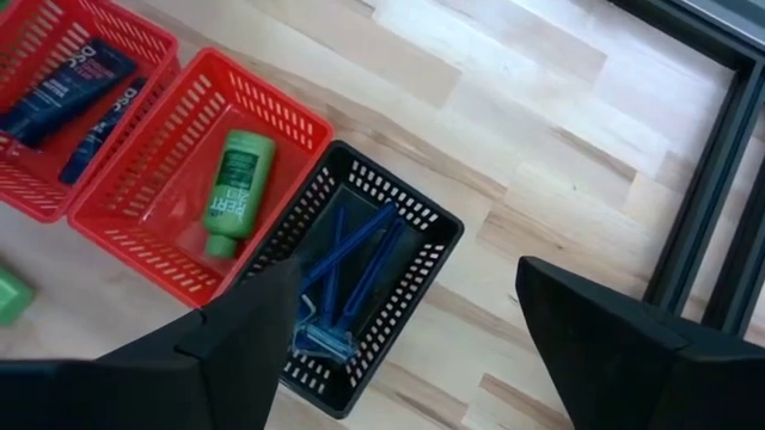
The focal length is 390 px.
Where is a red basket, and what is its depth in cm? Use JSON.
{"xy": [139, 210], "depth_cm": 30.2}
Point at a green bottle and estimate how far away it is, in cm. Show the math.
Pixel: (248, 149)
Edge pixels: (218, 256), (253, 134)
Apparent span = √((253 − 218)² + (256 − 134)²) = 127 px
True span ≈ 9.5 cm
Depth = focal length × true span ÷ apparent span = 390 × 9.5 ÷ 127 = 29.2 cm
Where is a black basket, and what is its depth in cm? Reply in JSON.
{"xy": [349, 180], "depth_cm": 31.6}
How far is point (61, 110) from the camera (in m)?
0.295
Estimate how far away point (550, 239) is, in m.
0.331
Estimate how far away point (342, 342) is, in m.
0.284
